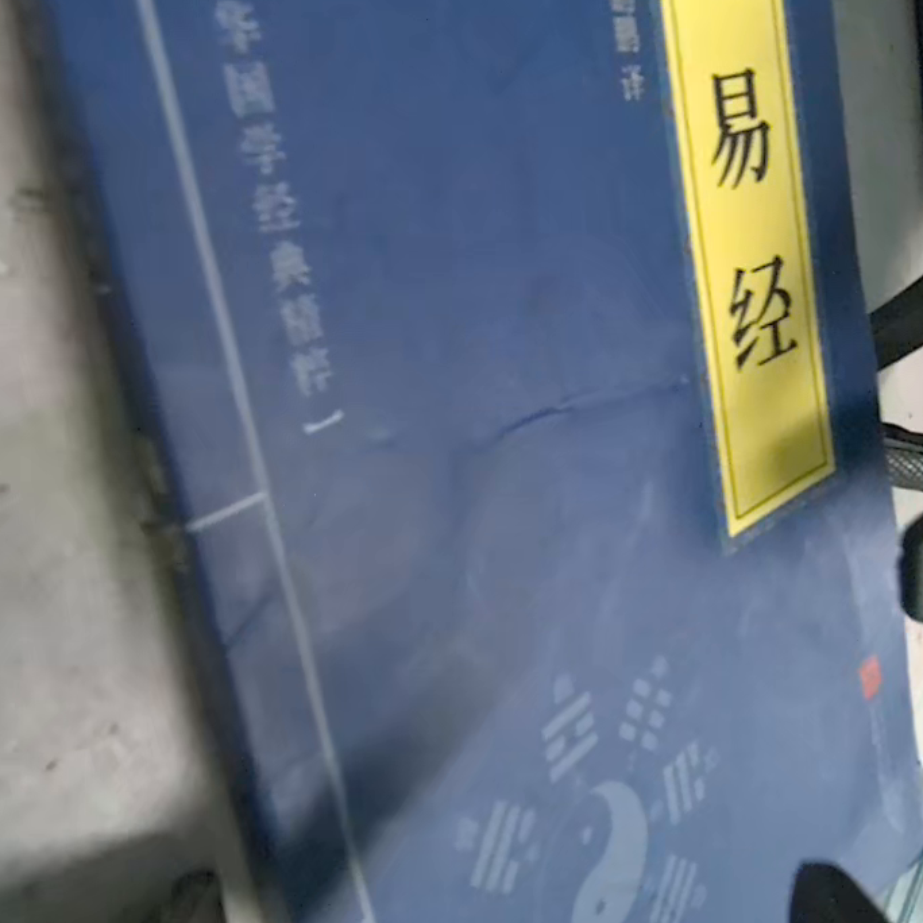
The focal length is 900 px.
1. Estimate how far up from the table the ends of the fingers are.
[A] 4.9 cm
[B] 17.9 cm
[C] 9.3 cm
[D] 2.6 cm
[D]
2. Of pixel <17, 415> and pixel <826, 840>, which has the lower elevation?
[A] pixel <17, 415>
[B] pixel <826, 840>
[A]
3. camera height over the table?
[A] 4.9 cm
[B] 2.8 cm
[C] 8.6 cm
[C]
